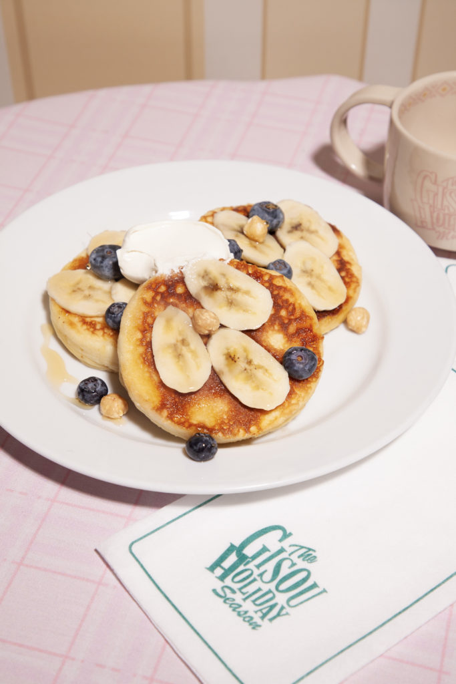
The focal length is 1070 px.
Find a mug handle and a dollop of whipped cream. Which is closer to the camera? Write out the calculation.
Mug handle: at (344, 135), depth ~ 67.9 cm
Dollop of whipped cream: at (169, 247), depth ~ 57.9 cm
Depths: 57.9 < 67.9
Closer: dollop of whipped cream
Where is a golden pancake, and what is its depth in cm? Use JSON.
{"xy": [214, 393], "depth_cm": 54.0}
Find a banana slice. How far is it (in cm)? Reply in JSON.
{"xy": [228, 293], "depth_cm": 55.7}
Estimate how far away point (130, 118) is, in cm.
75.2
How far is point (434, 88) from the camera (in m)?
0.64
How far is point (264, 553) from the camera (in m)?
0.50
